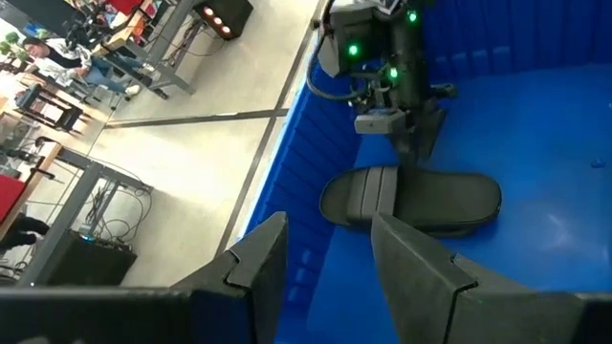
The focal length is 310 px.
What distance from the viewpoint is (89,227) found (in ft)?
9.208

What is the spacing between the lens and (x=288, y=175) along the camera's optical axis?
0.491 meters

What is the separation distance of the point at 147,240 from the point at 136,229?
0.280m

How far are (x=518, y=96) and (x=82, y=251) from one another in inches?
116.71

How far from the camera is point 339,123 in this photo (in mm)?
592

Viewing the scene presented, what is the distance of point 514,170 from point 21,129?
4.982m

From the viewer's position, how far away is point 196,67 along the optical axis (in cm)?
369.8

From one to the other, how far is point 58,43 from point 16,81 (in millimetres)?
902

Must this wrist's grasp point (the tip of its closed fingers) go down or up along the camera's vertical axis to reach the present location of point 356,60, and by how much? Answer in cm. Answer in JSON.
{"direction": "up", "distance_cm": 15.5}

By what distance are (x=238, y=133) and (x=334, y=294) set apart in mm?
2224

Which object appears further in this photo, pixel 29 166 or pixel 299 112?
pixel 29 166

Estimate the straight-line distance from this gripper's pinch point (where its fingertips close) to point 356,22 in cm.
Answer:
30.6

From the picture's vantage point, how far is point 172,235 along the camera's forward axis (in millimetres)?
2456

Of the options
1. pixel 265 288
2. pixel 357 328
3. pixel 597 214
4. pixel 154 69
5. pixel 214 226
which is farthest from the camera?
pixel 154 69

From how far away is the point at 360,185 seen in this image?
0.478 meters

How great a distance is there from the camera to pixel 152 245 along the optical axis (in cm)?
254.6

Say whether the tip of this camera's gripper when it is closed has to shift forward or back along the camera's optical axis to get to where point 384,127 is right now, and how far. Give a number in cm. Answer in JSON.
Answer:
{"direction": "forward", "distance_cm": 25.4}

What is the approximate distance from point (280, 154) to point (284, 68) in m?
2.356

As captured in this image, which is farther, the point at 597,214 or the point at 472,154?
the point at 472,154

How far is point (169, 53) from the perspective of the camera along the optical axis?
136.36 inches

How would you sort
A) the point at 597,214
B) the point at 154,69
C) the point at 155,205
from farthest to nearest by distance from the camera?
the point at 154,69
the point at 155,205
the point at 597,214

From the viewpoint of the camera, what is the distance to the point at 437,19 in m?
0.490

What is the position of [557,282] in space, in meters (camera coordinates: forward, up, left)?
(0.381, -0.134, -0.310)

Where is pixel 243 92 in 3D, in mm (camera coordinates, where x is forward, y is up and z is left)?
(2852, 762, 595)

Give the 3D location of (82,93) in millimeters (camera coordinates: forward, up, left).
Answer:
(4125, 1101, 3033)

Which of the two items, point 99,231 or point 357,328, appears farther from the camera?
point 99,231

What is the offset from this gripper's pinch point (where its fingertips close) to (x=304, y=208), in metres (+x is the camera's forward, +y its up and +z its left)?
(0.408, -0.038, 0.016)
